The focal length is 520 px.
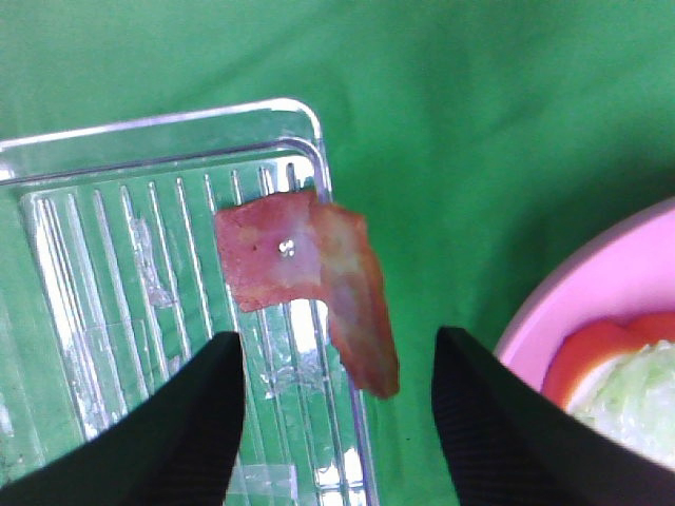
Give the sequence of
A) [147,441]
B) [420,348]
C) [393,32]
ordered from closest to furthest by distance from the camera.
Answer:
[147,441]
[393,32]
[420,348]

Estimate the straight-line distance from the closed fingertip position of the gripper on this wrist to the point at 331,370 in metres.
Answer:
0.09

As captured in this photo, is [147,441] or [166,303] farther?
[166,303]

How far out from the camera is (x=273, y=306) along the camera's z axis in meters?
0.21

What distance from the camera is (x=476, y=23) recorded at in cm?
18.3

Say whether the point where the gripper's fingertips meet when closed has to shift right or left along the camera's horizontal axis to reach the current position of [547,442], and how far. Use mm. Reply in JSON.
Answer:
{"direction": "right", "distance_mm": 30}

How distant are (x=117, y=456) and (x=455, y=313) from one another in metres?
0.15

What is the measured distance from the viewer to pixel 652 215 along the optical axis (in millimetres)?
162

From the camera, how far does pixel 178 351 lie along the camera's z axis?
215 mm

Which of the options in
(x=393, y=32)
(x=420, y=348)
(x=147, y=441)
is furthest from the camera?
(x=420, y=348)

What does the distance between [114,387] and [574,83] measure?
215mm

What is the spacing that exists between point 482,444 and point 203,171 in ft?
0.48

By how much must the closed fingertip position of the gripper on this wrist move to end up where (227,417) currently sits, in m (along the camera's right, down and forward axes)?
(-0.021, 0.006, -0.017)

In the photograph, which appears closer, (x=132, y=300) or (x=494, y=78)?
(x=494, y=78)

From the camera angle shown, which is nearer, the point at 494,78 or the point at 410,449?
the point at 494,78

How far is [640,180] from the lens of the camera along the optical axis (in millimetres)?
190

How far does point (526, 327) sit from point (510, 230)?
0.135 feet

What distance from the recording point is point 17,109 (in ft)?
0.65

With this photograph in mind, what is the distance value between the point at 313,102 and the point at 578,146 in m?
0.10

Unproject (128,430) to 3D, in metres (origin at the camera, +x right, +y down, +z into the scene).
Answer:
(-0.031, 0.030, 0.077)

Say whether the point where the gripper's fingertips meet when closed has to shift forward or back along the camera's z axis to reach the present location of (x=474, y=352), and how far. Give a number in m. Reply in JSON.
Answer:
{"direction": "back", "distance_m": 0.018}

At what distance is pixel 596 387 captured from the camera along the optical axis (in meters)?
0.18

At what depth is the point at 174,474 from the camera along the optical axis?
73mm

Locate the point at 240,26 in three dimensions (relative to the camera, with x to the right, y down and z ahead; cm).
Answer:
(-3.4, -7.3, 18.8)

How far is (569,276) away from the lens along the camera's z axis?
0.543ft

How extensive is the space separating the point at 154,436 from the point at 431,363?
0.15 m

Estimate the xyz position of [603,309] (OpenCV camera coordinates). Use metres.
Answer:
(0.099, 0.029, 0.193)
